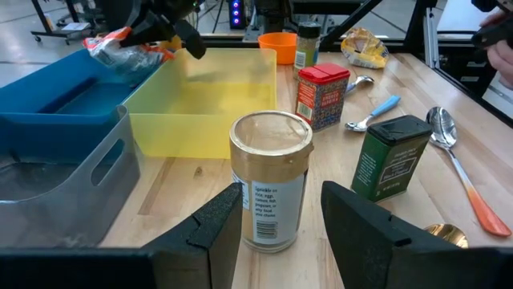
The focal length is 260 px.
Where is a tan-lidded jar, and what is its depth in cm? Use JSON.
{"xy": [271, 145], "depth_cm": 17.3}
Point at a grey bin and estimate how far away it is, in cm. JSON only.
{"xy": [62, 197], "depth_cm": 18.5}
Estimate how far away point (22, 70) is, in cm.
285.7
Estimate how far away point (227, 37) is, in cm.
74.5
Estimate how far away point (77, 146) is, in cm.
31.0
